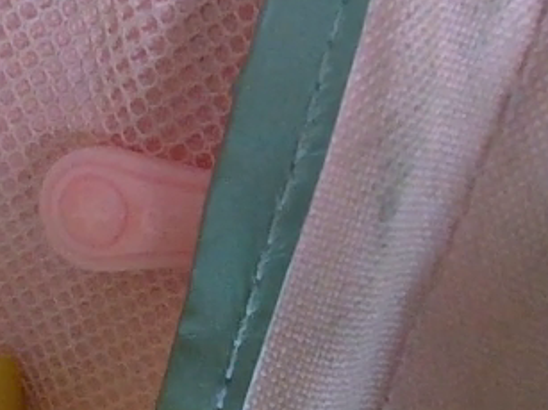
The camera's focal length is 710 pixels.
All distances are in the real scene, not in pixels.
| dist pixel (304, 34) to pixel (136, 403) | 0.05 meters. |
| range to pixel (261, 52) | 0.08 meters. |
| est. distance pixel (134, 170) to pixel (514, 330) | 0.05 meters. |
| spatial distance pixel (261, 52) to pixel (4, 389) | 0.05 meters. |
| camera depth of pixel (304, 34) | 0.08 meters. |
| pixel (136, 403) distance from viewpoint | 0.09 meters. |
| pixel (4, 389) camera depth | 0.09 meters. |
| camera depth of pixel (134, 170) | 0.08 meters. |
